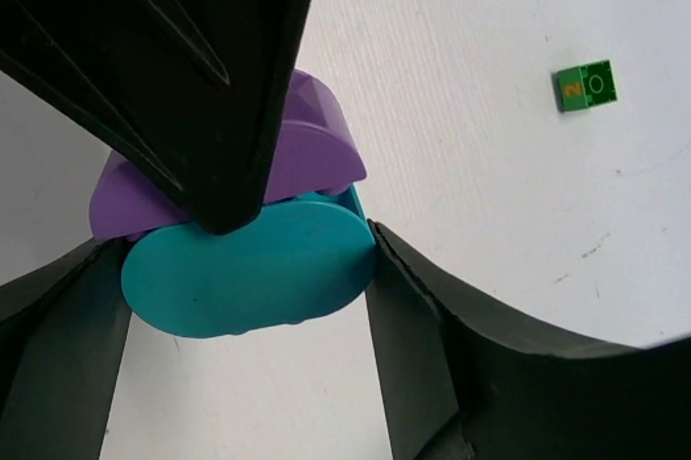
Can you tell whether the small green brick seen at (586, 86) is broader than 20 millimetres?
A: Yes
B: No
A

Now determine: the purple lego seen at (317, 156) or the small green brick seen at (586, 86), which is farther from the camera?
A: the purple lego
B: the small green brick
B

